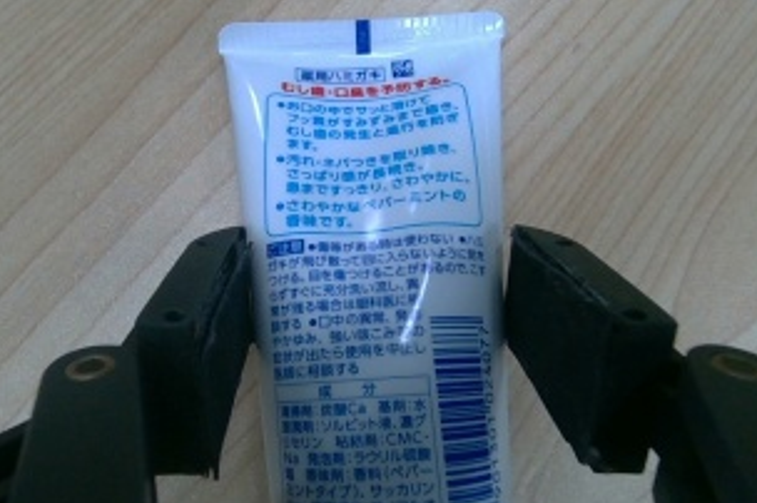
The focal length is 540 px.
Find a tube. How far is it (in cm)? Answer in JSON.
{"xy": [377, 275], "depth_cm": 9.5}
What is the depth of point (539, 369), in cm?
8.6
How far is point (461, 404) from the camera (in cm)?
9.0
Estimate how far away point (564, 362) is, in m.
0.08
